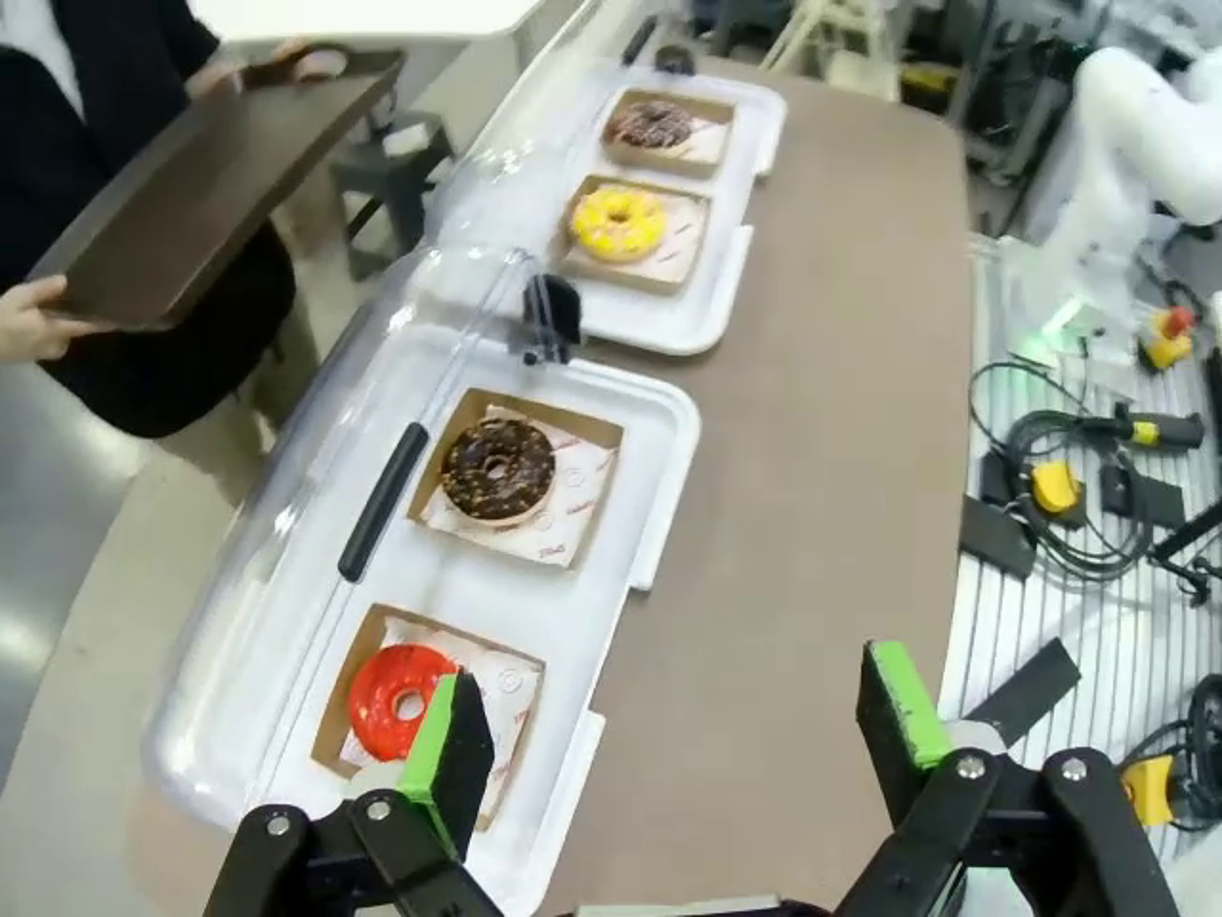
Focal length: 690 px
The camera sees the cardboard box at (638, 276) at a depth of six hundred sixty-one millimetres.
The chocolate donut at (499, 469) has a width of ninety-two millimetres.
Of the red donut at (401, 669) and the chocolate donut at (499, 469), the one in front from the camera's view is the red donut.
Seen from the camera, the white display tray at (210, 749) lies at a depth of four hundred forty millimetres.
